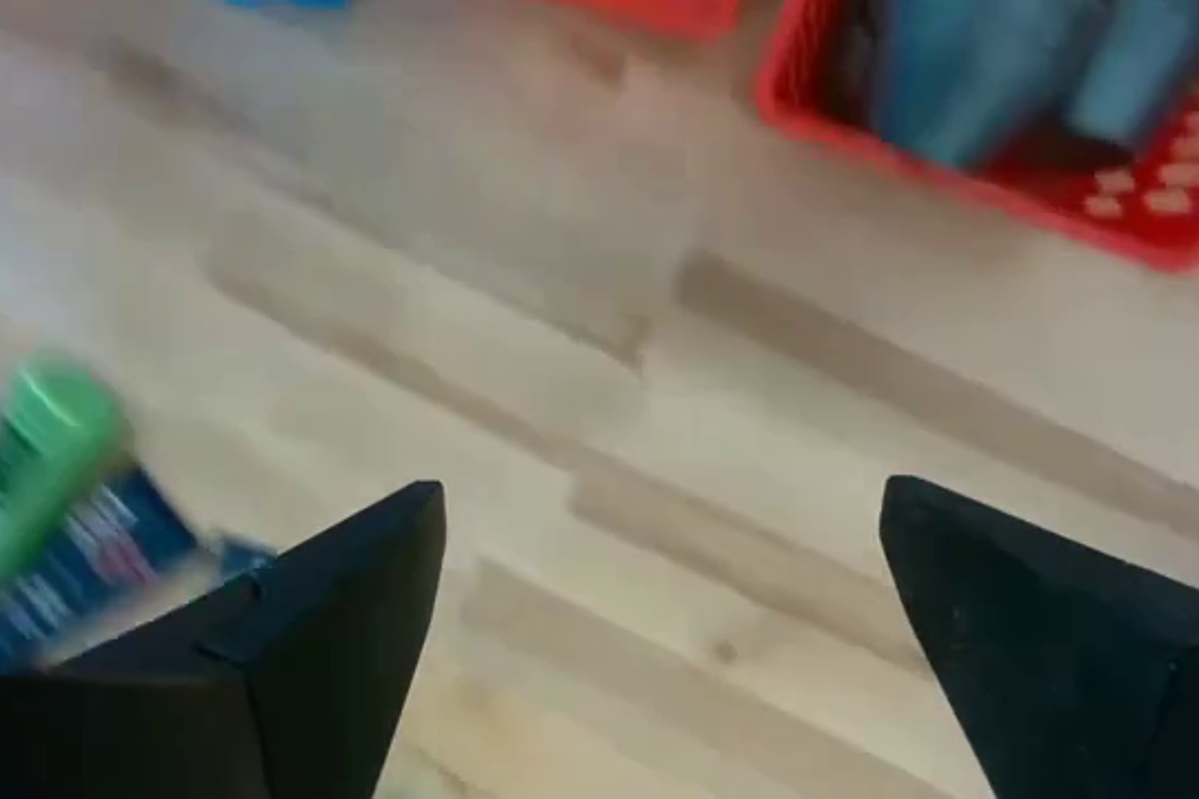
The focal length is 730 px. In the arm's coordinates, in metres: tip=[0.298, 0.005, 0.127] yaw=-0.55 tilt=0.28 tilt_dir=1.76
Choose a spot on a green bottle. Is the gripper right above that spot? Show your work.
Green bottle: at (1, 498)
Where the gripper would land: (726, 393)
Gap right in the picture ≈ -0.259 m
Gap up in the picture ≈ -0.041 m
Picture right, in the arm's axes = (cos(yaw), sin(yaw)) = (cos(-0.55), sin(-0.55)) = (0.853, -0.523)
Picture up, in the arm's axes = (-sin(yaw), cos(yaw)) = (0.523, 0.853)
Move = gap right × picture right + gap up × picture up = -0.259 × (0.853, -0.523) + (-0.041) × (0.523, 0.853) = (-0.242, 0.100) m
Goal = tip + move = (0.298, 0.005) + (-0.242, 0.100) = (0.056, 0.105) m
Distance to move = √((-0.242)² + 0.100²) = 0.262 m
Lined up (within 0.02 m)? 0.262 ≥ 0.02, so no
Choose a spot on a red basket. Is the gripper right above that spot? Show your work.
Red basket: at (1155, 209)
Where the gripper would land: (726, 393)
Gap right in the picture ≈ 0.109 m
Gap up in the picture ≈ 0.055 m
Picture right, in the arm's axes = (cos(yaw), sin(yaw)) = (cos(-0.55), sin(-0.55)) = (0.853, -0.523)
Picture up, in the arm's axes = (-sin(yaw), cos(yaw)) = (0.523, 0.853)
Move = gap right × picture right + gap up × picture up = 0.109 × (0.853, -0.523) + 0.055 × (0.523, 0.853) = (0.122, -0.010) m
Goal = tip + move = (0.298, 0.005) + (0.122, -0.010) = (0.420, -0.005) m
Distance to move = √(0.122² + (-0.010)²) = 0.122 m
Lined up (within 0.02 m)? 0.122 ≥ 0.02, so no
